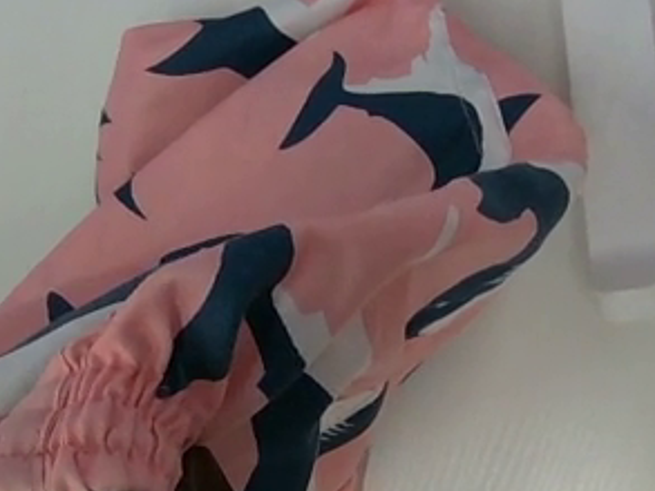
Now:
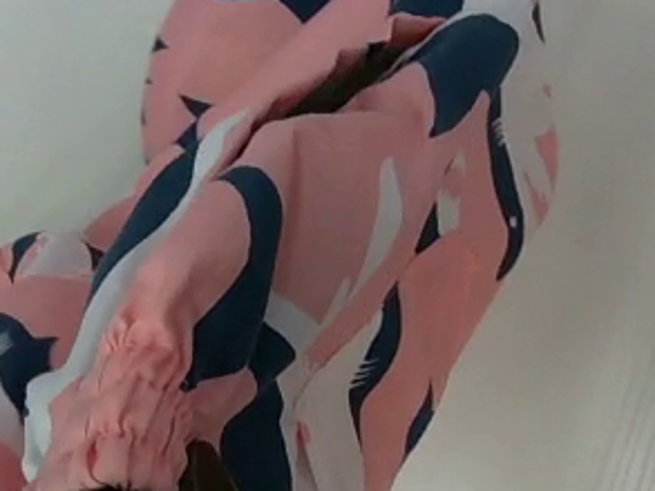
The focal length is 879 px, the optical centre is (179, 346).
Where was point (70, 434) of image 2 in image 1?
moved
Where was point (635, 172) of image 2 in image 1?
out of view
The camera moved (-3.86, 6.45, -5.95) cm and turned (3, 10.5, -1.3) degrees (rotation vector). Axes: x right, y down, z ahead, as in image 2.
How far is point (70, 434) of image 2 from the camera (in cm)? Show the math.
Same point in image 1: it moved, so can't triangulate
Estimated depth ≈ 12.5 cm
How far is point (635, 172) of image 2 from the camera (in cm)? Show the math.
Same point in image 1: out of view, so can't triangulate
Estimated depth ≈ 38.3 cm
